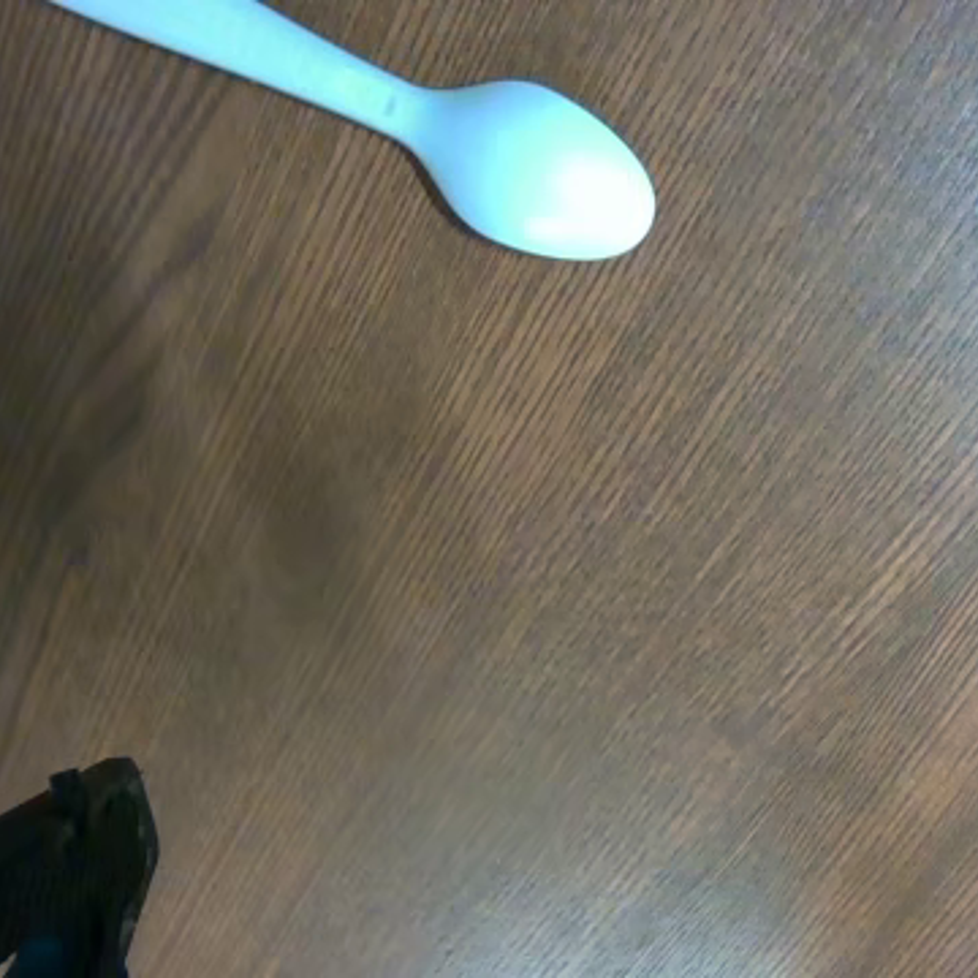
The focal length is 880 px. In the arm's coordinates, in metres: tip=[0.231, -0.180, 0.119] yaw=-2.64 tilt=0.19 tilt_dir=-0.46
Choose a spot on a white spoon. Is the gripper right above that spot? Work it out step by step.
White spoon: pixel (533, 167)
Where the gripper would land: (637, 489)
Gap right in the picture ≈ -0.023 m
Gap up in the picture ≈ 0.075 m
Picture right, in the arm's axes = (cos(yaw), sin(yaw)) = (cos(-2.64), sin(-2.64)) = (-0.877, -0.481)
Picture up, in the arm's axes = (-sin(yaw), cos(yaw)) = (0.481, -0.877)
Move = gap right × picture right + gap up × picture up = -0.023 × (-0.877, -0.481) + 0.075 × (0.481, -0.877) = (0.056, -0.055) m
New position = tip + move = (0.231, -0.180) + (0.056, -0.055) = (0.287, -0.235) m
Distance to move = √(0.056² + (-0.055)²) = 0.078 m
Lined up (within 0.02 m)? 0.078 ≥ 0.02, so no
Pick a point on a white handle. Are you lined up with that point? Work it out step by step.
White handle: pixel (321, 69)
Where the gripper would land: (637, 489)
Gap right in the picture ≈ -0.072 m
Gap up in the picture ≈ 0.096 m
Picture right, in the arm's axes = (cos(yaw), sin(yaw)) = (cos(-2.64), sin(-2.64)) = (-0.877, -0.481)
Picture up, in the arm's axes = (-sin(yaw), cos(yaw)) = (0.481, -0.877)
Move = gap right × picture right + gap up × picture up = -0.072 × (-0.877, -0.481) + 0.096 × (0.481, -0.877) = (0.109, -0.050) m
New position = tip + move = (0.231, -0.180) + (0.109, -0.050) = (0.340, -0.230) m
Distance to move = √(0.109² + (-0.050)²) = 0.120 m
Lined up (within 0.02 m)? 0.120 ≥ 0.02, so no
